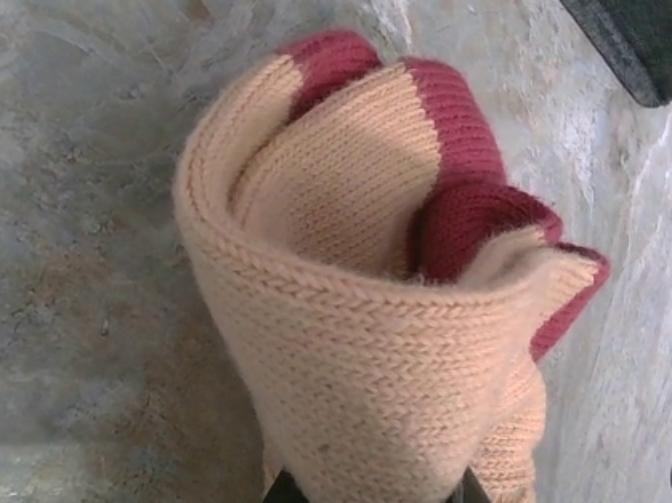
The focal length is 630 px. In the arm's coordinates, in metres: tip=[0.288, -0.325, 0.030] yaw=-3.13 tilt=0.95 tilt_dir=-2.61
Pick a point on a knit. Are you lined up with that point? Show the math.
Knit: pixel (382, 333)
Spot straight below the gripper: (264, 436)
Error right in the image ≈ -0.026 m, ignoring height (the point only appears right of the landing spot because of the viewpoint)
Error up in the image ≈ 0.028 m
Image right, in the arm's axes = (cos(yaw), sin(yaw)) = (cos(-3.13), sin(-3.13)) = (-1.000, -0.012)
Image up, in the arm's axes = (-sin(yaw), cos(yaw)) = (0.012, -1.000)
Move = error right * image right + error up * image up = -0.026 * (-1.000, -0.012) + 0.028 * (0.012, -1.000) = (0.026, -0.028) m
Target = tip + move = (0.288, -0.325) + (0.026, -0.028) = (0.314, -0.353) m
Length of the move = sqrt(0.026^2 + (-0.028)^2) = 0.038 m
Lined up (within 0.02 m)? 0.038 >= 0.02, so no
